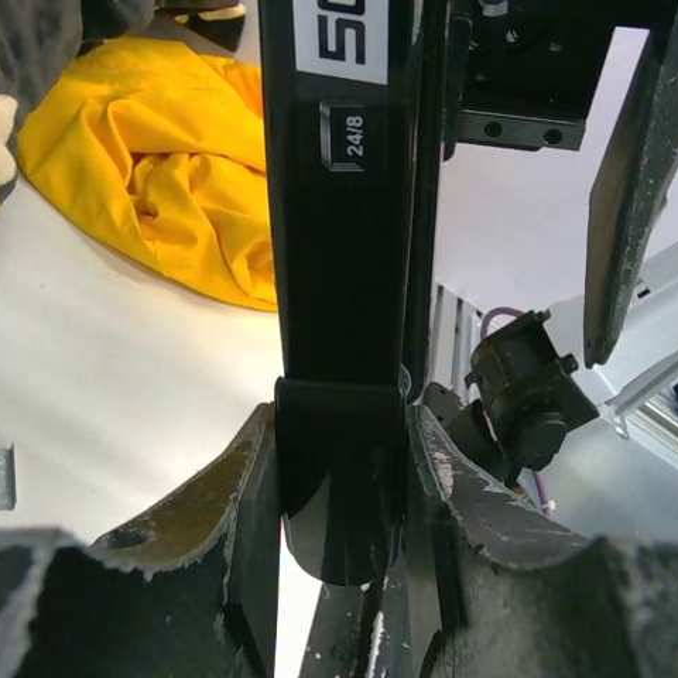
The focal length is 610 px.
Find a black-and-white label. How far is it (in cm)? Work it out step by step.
Pixel: (342, 31)
Opposite edges: (295, 42), (387, 42)
Size in the image = 387 - 295 = 92 px
Real size ≈ 1.4 cm
Distance from the camera = focal length · real size / size in the image = 610 · 1.4 / 92 = 9.3 cm
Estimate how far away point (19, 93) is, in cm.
35.9
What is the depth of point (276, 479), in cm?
10.0
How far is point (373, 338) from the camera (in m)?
0.117
